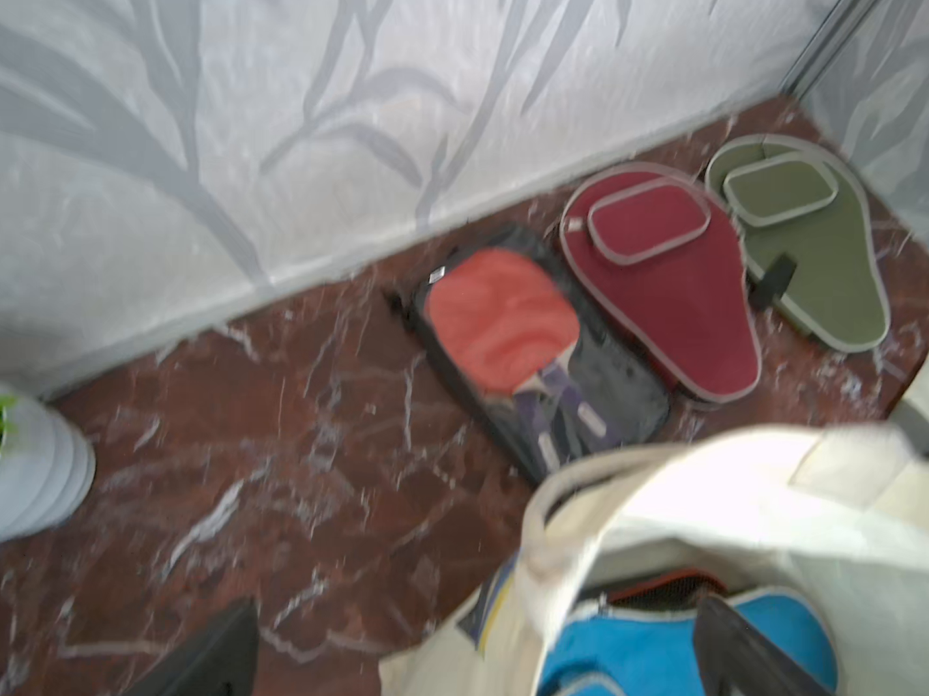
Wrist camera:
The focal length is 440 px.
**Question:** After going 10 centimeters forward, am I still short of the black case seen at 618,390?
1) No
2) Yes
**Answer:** 2

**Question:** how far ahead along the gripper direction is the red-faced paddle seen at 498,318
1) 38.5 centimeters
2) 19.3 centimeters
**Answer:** 1

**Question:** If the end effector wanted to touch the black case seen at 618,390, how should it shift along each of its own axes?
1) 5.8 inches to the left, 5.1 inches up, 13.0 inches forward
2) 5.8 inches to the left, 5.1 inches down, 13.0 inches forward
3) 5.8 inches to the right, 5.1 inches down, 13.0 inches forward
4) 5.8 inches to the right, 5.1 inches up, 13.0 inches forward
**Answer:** 3

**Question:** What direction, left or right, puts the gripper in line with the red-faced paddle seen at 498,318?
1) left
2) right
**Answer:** 2

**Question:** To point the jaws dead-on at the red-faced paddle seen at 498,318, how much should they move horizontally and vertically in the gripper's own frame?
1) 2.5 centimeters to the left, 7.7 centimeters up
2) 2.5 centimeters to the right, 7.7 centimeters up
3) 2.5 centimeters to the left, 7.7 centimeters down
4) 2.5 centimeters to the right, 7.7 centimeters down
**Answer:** 4

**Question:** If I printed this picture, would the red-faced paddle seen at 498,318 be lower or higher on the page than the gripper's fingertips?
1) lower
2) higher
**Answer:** 2

